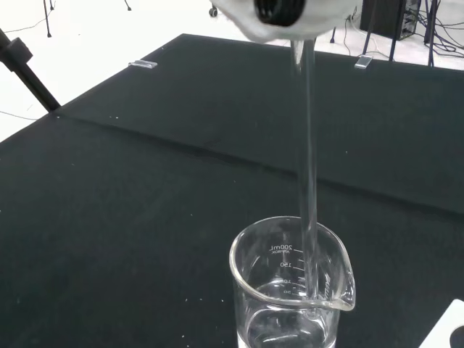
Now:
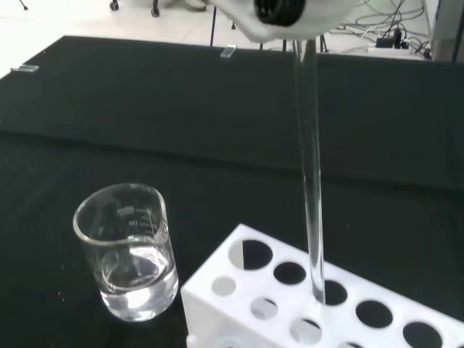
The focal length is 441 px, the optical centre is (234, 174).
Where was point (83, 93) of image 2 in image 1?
[204, 95]
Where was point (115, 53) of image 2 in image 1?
[236, 55]
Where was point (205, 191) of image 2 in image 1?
[352, 228]
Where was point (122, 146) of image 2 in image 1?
[248, 159]
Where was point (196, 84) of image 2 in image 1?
[329, 96]
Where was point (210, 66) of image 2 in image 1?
[343, 77]
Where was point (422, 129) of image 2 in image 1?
out of view
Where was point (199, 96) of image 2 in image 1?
[333, 110]
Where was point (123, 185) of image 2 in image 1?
[286, 218]
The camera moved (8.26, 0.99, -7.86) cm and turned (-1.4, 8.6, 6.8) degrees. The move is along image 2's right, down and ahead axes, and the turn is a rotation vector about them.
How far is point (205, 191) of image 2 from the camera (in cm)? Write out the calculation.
Same point in image 1: (352, 228)
Lens distortion: small
Without the rotation = (352, 228) rotated by (1.4, -8.6, -6.8) degrees = (288, 206)
Parallax in x = 288 − 205 = 83 px
Pixels from centre = 288 − 234 = 54 px
Depth = (focal length × move right − pixels from centre × move ahead) ÷ parallax = (441 × 8.26 − 54 × (-7.86)) ÷ 83 = (3642.66 − (-424.44)) ÷ 83 = 4067.1 ÷ 83 = 49.0 cm
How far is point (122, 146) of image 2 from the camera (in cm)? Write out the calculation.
Same point in image 1: (248, 159)
Lens distortion: small
Without the rotation = (248, 159) rotated by (1.4, -8.6, -6.8) degrees = (179, 150)
Parallax in x = 179 − 122 = 57 px
Pixels from centre = 179 − 234 = -55 px
Depth = (focal length × move right − pixels from centre × move ahead) ÷ parallax = (441 × 8.26 − (-55) × (-7.86)) ÷ 57 = (3642.66 − 432.3) ÷ 57 = 3210.36 ÷ 57 = 56.3 cm
